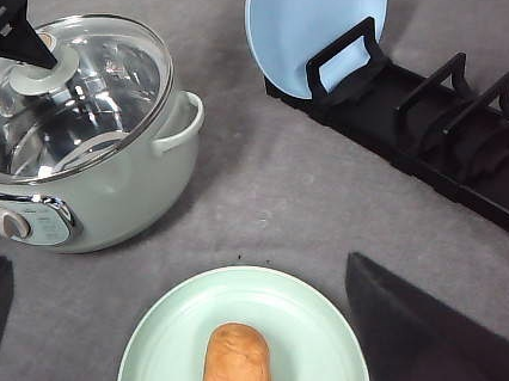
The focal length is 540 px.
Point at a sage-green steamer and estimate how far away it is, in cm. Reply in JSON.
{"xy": [73, 137], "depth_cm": 64.8}
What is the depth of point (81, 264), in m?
0.571
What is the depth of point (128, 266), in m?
0.557
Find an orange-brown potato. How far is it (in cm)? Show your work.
Pixel: (238, 378)
Edge pixels: (203, 376), (270, 376)
Size in pixels = 270 - 203 = 67 px
Real size ~ 5.0 cm
Depth = focal length * real size / size in pixels = 540 * 5.0 / 67 = 40.3 cm
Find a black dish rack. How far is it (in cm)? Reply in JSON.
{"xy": [422, 128], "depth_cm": 56.9}
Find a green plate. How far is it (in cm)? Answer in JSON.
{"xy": [153, 372], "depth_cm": 46.5}
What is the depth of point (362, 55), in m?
0.649
